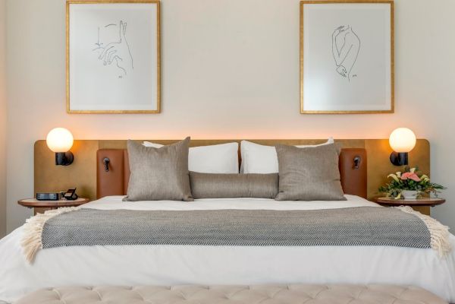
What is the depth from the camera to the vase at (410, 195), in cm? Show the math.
Edges: (401, 194), (418, 195)
Actual size across the view ≈ 12.7 cm
Apparent size = √((418 - 401)² + (195 - 194)²) = 17 px
Focal length ≈ 520 px
Distance = focal length × actual size / apparent size = 520 × 12.7 / 17 = 388.5 cm
